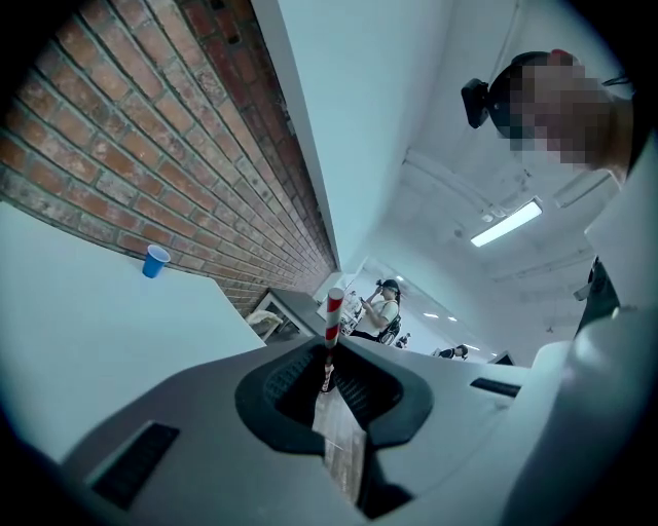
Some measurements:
Looking at this photo, what's the depth of the surface at (298,245) in m?
Answer:
1.25 metres.
What's the camera's distance to the straw at (331,313) in m?
Answer:
0.08 metres.
From where the camera stands, is the surface at (436,296) or the surface at (444,154) closer?
Answer:
The surface at (444,154).
How far does the surface at (411,274) lie from the point of view of this shot in m?
Answer:
3.12 metres.
Distance from the surface at (411,274) to the straw at (331,313) in m?
Answer:
3.53 metres.
depth from camera for the surface at (286,119)
Give it in m.
Answer:
0.47 metres.
The surface at (394,182) and the surface at (472,258): which is further from the camera?
Answer:
The surface at (472,258).
